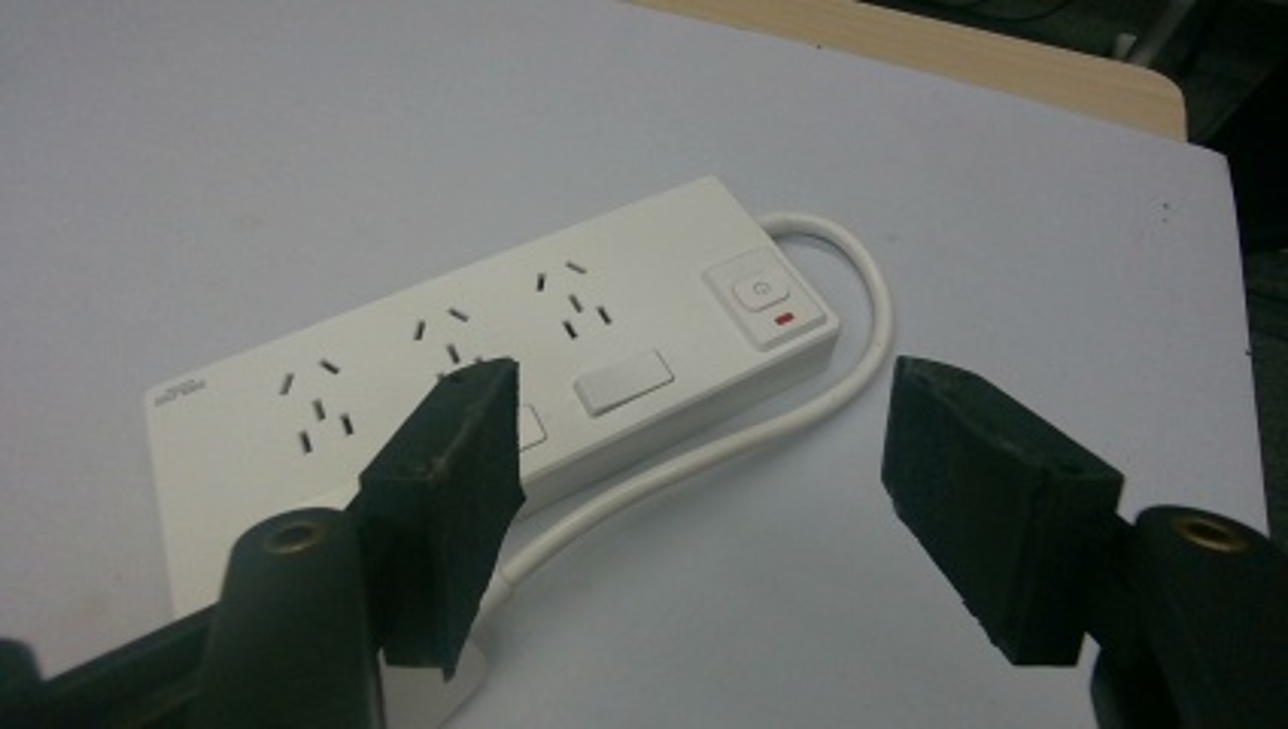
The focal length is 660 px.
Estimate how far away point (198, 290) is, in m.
0.26
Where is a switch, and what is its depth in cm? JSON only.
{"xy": [624, 381], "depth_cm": 21.0}
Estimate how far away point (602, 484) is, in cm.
21.6
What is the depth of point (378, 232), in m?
0.28
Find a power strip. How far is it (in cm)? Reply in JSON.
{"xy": [654, 314], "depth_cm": 22.5}
